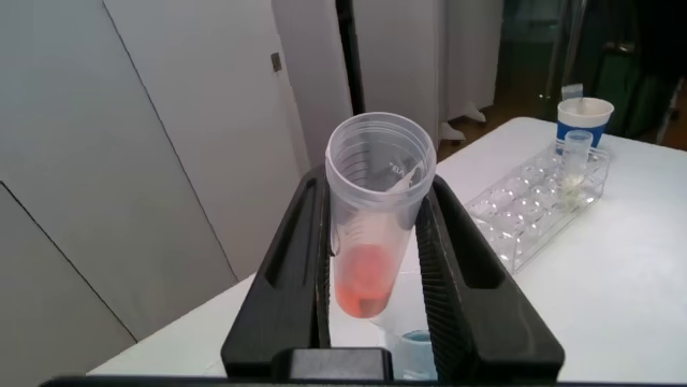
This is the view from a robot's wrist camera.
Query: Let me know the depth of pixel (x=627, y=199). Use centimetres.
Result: Around 50.7cm
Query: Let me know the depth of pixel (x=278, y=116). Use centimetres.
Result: Around 93.2cm
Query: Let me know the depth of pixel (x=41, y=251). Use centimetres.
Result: Around 93.9cm
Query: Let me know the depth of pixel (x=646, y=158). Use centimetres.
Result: Around 57.7cm
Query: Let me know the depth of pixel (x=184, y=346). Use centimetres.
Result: Around 43.1cm
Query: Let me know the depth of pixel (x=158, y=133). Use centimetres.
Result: Around 102.7cm
